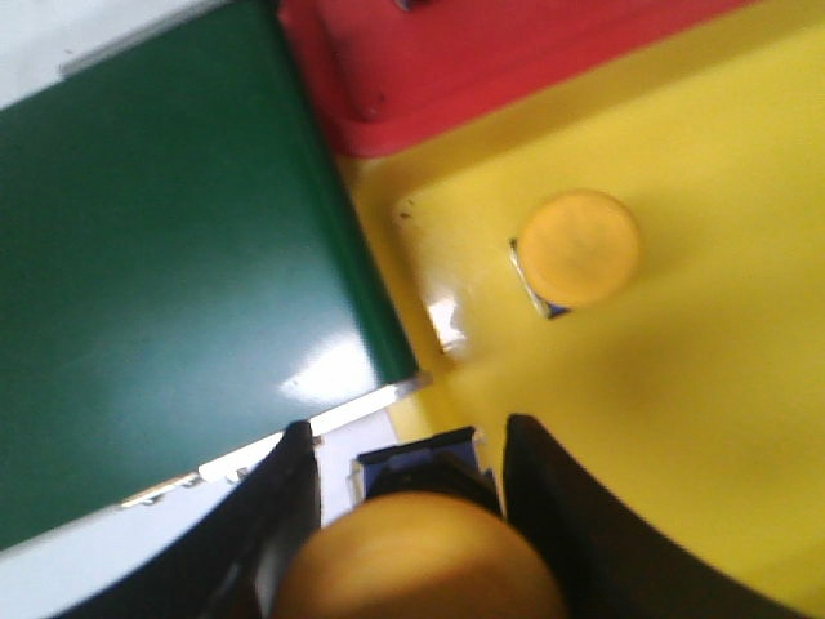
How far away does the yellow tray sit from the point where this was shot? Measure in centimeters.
26.3

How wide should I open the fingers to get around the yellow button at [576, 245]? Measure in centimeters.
3.7

